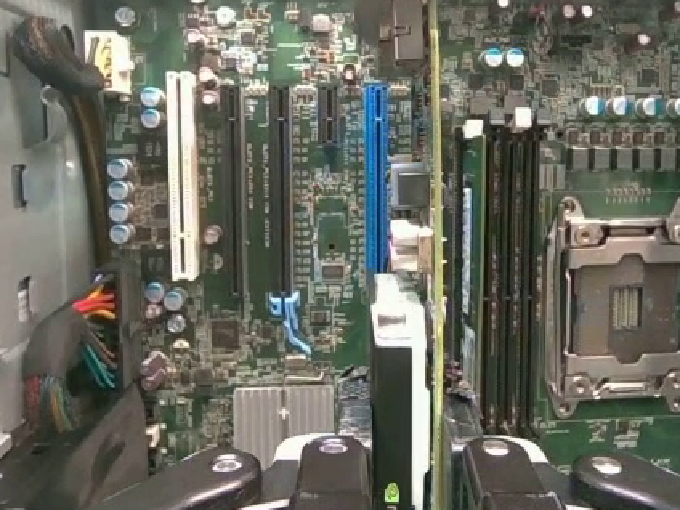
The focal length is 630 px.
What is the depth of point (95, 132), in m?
0.261
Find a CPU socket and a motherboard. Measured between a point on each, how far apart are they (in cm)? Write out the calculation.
CPU socket: pixel (624, 276), depth ~ 28.8 cm
Motherboard: pixel (618, 116), depth ~ 28.1 cm
Offset across the image ~ 7.3 cm
Depth offset = 28.8 - 28.1 = 0.7 cm
Straight-line distance = sqrt(offset across the image**2 + depth offset**2) = sqrt(7.3**2 + 0.7**2) = 7.3 cm
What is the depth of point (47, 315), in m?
0.228
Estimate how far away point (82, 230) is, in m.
0.260
